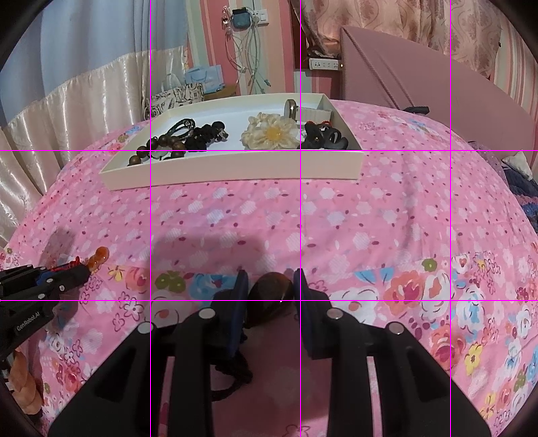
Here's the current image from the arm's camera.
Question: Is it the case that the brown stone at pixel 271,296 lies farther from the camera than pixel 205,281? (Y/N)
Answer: N

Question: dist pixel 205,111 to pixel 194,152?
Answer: Roughly 16.8 cm.

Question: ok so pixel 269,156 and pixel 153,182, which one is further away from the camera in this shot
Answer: Pixel 153,182.

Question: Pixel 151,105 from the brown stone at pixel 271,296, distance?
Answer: Approximately 83.7 cm.

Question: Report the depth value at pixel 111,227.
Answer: It's 18.4 cm away.

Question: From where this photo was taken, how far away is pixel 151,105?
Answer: It's 61.4 cm away.

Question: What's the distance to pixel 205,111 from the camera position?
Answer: Close to 37.2 cm.

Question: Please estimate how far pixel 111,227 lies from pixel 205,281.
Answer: Straight line: 14.6 cm.

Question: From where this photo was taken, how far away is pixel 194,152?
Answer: It's about 26.9 cm away.

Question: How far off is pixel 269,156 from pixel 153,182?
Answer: Around 14.5 cm, point to point.

